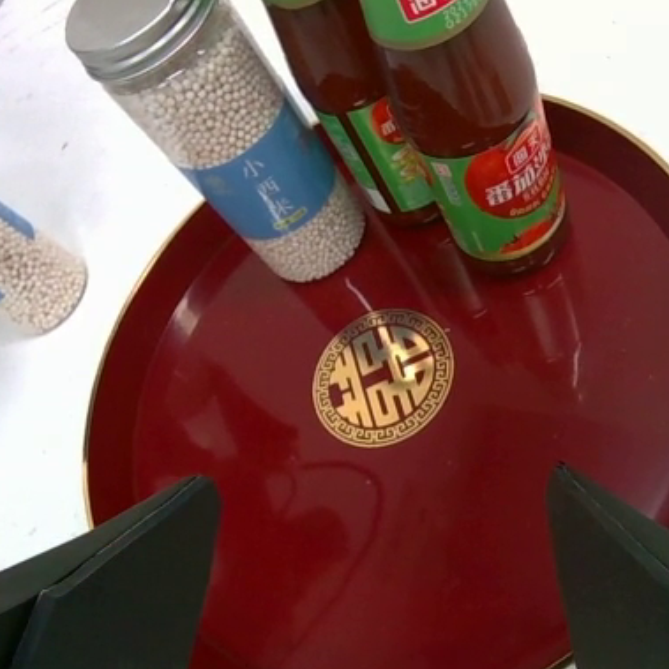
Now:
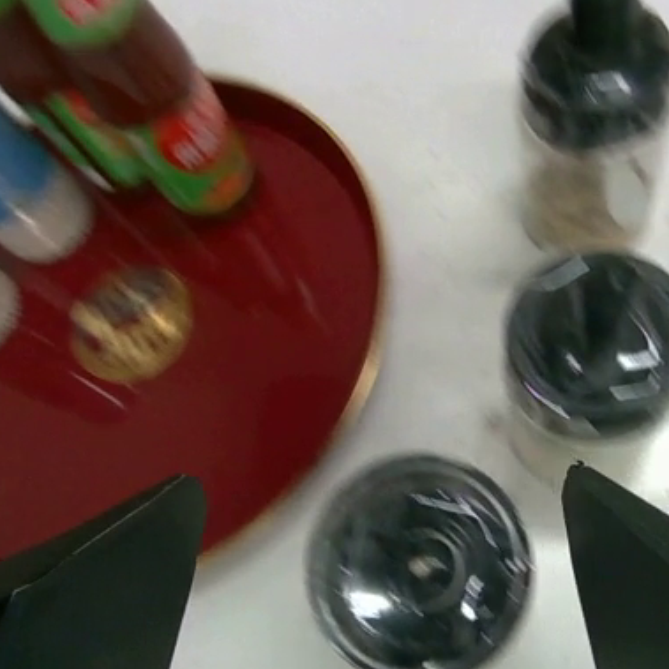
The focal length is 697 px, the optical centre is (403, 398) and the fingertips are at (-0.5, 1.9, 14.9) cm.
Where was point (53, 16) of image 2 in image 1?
[384, 5]
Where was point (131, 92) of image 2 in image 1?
[452, 108]
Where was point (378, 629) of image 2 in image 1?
out of view
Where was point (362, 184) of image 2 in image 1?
out of view
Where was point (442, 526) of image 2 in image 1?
out of view
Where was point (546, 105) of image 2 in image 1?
out of view
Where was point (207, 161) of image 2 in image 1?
[518, 204]
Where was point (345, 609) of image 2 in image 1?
out of view
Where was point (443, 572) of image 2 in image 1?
out of view
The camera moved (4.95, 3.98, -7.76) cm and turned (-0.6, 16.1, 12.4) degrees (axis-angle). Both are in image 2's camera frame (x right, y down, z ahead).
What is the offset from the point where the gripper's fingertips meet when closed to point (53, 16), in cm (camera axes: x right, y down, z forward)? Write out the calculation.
Same point in image 1: (384, 5)
Lens distortion: small, but the point shifts too little to triangulate reliably
Depth by eye ≈ 26.7 cm
Right of the camera ≈ -13.6 cm
Down from the camera ≈ -14.8 cm
Offset = (right, down, depth) - fingertips = (-13.6, -14.8, 26.7) - (-0.5, 1.9, 14.9) = (-13.1, -16.7, 11.8) cm
Between the fingers? no
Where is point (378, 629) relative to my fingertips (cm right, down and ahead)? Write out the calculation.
Same point in image 1: out of view, so can't triangulate
Depth by eye ≈ 18.6 cm
Right of the camera = (x - centre x) * depth / focal length = (378 - 403) * 18.6 / 697 = -0.7 cm
Down from the camera = (y - centre y) * depth / focal length = (629 - 398) * 18.6 / 697 = 6.2 cm
Offset = (right, down, depth) - fingertips = (-0.7, 6.2, 18.6) - (-0.5, 1.9, 14.9) = (-0.2, 4.3, 3.7) cm
Between the fingers? no
